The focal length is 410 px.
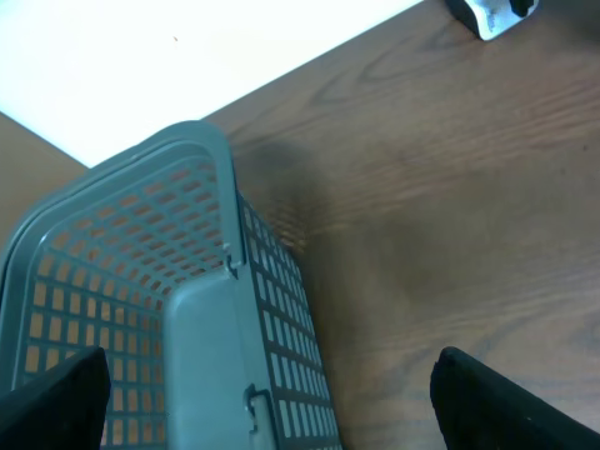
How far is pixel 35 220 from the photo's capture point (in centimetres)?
42.3

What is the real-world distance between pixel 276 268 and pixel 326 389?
0.547 ft

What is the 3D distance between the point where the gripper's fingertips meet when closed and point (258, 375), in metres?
0.186

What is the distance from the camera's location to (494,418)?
0.073m

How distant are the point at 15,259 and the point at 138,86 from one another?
41.9 cm

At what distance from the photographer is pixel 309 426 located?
35.3 centimetres

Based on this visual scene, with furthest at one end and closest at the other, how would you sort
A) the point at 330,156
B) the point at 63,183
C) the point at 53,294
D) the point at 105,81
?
the point at 63,183 > the point at 105,81 > the point at 330,156 > the point at 53,294

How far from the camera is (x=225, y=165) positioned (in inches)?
13.25

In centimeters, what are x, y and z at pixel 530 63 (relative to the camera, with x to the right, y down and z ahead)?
(31.1, -22.0, 57.4)

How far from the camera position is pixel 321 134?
2.181ft

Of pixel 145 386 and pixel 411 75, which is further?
pixel 411 75

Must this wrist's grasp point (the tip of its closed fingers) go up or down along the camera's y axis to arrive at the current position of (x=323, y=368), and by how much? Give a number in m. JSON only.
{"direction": "down", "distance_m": 0.139}

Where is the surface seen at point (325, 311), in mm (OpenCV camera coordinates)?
(33, 116, 549)

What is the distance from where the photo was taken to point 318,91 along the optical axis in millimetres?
703

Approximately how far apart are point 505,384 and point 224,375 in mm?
519

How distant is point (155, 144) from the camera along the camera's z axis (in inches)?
15.18

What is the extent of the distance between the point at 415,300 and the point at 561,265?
0.161 m

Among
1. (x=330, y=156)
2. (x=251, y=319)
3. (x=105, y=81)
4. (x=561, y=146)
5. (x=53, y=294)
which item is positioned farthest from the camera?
(x=105, y=81)

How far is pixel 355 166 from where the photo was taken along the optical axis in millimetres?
616

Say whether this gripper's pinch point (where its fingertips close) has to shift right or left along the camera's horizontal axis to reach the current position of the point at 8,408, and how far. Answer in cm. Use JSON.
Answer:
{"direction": "left", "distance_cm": 4.0}

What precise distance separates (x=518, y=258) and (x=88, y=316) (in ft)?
1.709

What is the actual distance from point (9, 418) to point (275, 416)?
221mm

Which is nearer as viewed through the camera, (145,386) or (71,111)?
(145,386)

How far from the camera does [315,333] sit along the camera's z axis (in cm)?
54.0

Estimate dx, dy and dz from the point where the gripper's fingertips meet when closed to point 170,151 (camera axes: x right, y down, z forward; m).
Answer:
(-0.118, -0.105, 0.292)

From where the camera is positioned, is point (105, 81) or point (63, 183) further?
point (63, 183)

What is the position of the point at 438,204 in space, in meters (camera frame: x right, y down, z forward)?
(0.179, -0.027, 0.547)
